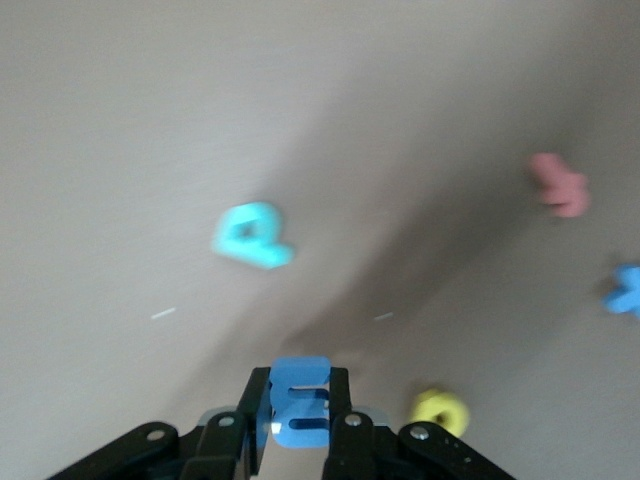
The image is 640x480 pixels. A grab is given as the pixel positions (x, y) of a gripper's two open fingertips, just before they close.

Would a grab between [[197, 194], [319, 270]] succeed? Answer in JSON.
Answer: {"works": false, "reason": "slips"}

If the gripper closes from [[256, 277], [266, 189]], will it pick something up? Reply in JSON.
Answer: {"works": true}

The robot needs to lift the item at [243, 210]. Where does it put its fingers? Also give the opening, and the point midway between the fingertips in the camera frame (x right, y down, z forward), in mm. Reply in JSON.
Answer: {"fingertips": [[223, 190], [297, 281]], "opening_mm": 56, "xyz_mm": [-30, -4, 186]}

